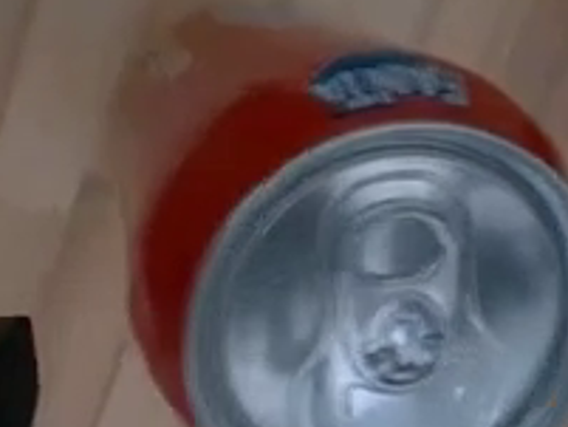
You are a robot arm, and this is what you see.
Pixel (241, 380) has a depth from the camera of 4.4 in.
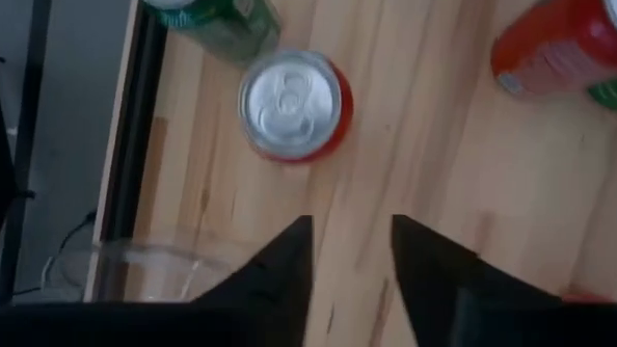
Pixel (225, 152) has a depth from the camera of 12.0 in.
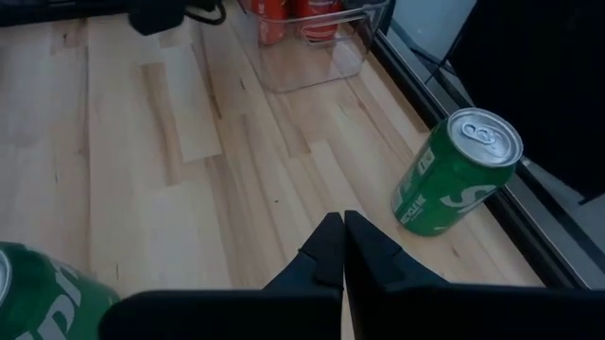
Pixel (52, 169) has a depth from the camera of 12.3 in.
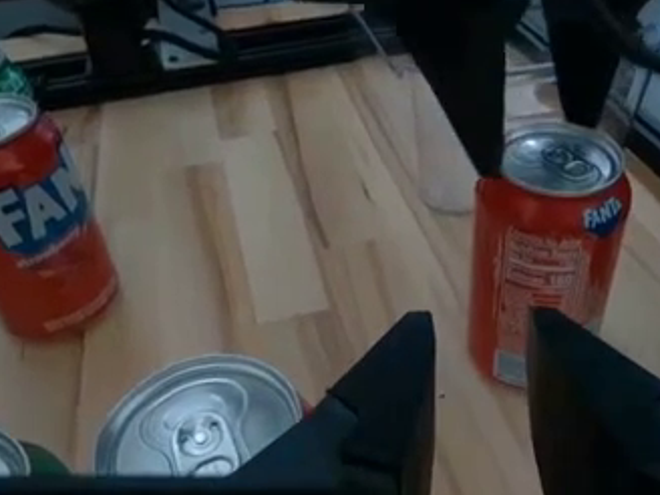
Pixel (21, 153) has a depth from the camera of 12.3 in.
